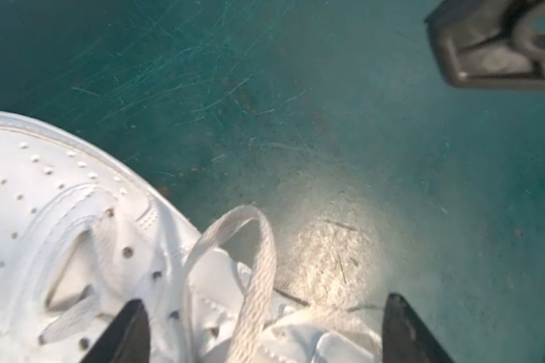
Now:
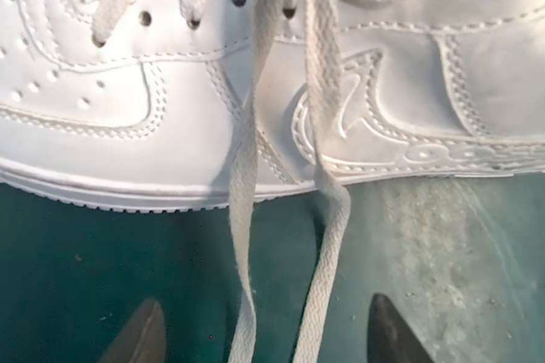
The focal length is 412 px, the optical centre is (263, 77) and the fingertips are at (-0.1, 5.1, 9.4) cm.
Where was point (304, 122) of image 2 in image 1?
out of view
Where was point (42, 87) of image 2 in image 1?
out of view
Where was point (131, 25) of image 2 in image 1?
[72, 343]
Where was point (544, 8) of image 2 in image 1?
out of view
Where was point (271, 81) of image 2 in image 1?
out of view
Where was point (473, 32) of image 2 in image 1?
out of view
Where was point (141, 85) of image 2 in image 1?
out of view
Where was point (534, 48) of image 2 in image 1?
out of view
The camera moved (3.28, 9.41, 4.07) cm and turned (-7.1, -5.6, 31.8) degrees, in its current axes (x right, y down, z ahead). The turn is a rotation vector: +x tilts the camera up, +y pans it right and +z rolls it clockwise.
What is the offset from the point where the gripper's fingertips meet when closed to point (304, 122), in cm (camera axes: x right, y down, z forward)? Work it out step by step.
In image 1: out of view, so can't triangulate
Estimated depth ≈ 11.0 cm
Right of the camera = (x − centre x) × depth / focal length = (304 − 263) × 11.0 / 412 = 1.1 cm
Down from the camera = (y − centre y) × depth / focal length = (122 − 77) × 11.0 / 412 = 1.2 cm
From the fingertips = (right, down, depth) − fingertips = (1.1, 1.2, 11.0) − (-0.1, 5.1, 9.4) = (1.2, -3.9, 1.6) cm
Between the fingers? no
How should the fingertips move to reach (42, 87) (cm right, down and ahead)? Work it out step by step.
In image 1: out of view, so can't triangulate
Estimated depth ≈ 11.3 cm
Right of the camera = (x − centre x) × depth / focal length = (42 − 263) × 11.3 / 412 = -6.1 cm
Down from the camera = (y − centre y) × depth / focal length = (87 − 77) × 11.3 / 412 = 0.3 cm
From the fingertips = (right, down, depth) − fingertips = (-6.1, 0.3, 11.3) − (-0.1, 5.1, 9.4) = (-6.0, -4.8, 1.9) cm
Between the fingers? no
